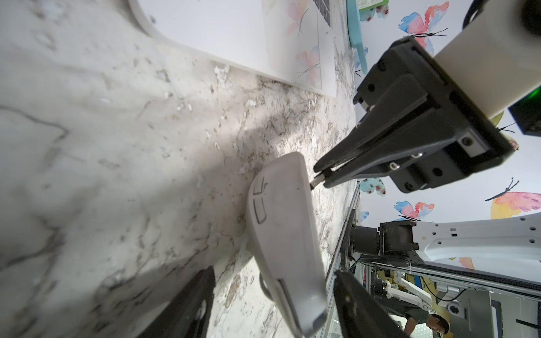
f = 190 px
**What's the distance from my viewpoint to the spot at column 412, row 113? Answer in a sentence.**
That's 11 centimeters.

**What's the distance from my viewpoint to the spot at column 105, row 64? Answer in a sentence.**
That's 6 centimeters.

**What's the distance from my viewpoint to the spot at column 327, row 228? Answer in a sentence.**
That's 32 centimeters.

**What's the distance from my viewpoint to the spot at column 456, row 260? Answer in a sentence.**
That's 66 centimeters.

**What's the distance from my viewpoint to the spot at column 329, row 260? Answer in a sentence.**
That's 34 centimeters.

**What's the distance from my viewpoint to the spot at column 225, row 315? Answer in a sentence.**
That's 11 centimeters.

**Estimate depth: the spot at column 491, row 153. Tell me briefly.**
About 11 centimeters.

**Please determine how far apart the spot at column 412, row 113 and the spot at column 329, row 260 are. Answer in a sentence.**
The distance is about 29 centimeters.

